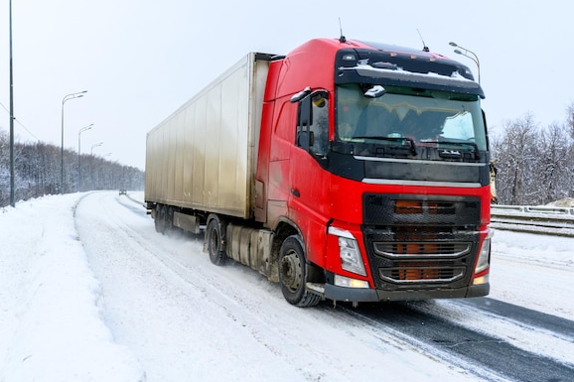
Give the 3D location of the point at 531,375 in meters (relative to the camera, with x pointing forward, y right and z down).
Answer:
(3.75, 2.04, 1.54)

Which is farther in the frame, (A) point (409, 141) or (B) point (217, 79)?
(B) point (217, 79)

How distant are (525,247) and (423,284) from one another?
980 cm

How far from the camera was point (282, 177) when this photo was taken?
6376 millimetres

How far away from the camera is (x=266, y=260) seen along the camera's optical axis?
6.78 metres

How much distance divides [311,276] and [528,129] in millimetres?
62163

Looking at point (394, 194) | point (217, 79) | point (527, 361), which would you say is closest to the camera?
point (527, 361)

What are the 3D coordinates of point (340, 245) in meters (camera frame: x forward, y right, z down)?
(5.05, 0.59, 0.60)

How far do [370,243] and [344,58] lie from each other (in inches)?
86.7

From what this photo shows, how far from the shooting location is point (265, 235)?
6927mm

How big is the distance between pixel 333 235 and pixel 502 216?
16.4m

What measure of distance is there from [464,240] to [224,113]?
5205 mm

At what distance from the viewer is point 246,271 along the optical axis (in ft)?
28.7

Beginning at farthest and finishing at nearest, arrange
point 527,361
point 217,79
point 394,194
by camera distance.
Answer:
point 217,79
point 394,194
point 527,361

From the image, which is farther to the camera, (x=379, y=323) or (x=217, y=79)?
(x=217, y=79)

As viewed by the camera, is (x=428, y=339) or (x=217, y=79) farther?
(x=217, y=79)

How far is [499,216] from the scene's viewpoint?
63.5ft

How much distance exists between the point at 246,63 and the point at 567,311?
19.4 ft

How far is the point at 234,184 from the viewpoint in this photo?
795 cm

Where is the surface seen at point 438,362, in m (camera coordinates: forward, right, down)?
(4.01, 1.34, 1.52)

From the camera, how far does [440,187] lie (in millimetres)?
5097

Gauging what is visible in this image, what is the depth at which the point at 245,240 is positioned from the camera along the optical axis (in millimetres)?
7803

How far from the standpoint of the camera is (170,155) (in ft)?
47.1
